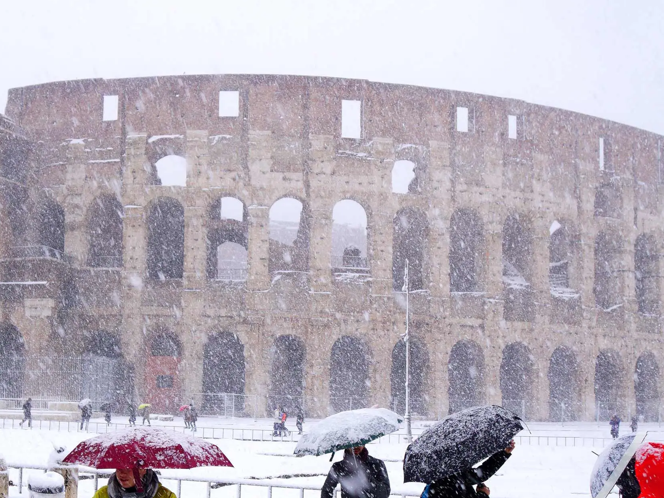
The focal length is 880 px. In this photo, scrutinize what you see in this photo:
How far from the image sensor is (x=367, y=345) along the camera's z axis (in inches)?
1460

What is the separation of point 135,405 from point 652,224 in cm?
2580

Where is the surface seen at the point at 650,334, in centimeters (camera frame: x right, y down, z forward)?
(1464, 404, 4376)

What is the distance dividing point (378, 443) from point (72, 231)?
17.0 m

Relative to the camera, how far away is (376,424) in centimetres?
680

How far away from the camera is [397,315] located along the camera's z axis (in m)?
37.0

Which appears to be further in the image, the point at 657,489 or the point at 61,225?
the point at 61,225

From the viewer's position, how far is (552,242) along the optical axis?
46.2 metres

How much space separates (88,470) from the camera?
507 inches

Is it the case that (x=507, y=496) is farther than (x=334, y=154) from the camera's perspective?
No

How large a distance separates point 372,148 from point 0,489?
96.2ft

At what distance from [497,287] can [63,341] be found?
18.4 metres

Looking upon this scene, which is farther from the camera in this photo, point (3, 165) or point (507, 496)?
point (3, 165)

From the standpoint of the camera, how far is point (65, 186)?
3640 centimetres

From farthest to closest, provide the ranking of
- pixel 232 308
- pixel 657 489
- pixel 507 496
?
1. pixel 232 308
2. pixel 507 496
3. pixel 657 489

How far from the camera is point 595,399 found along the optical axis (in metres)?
42.9

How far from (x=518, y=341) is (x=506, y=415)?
3464 cm

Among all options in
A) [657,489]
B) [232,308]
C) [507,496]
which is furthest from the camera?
[232,308]

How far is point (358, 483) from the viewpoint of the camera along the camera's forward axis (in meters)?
6.58

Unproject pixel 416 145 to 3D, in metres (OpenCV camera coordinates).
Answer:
(3.47, -4.36, 38.44)

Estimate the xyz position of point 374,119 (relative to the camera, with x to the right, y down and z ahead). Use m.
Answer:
(1.72, -5.48, 38.27)

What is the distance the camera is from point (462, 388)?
137ft

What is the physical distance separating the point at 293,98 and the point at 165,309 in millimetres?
10304
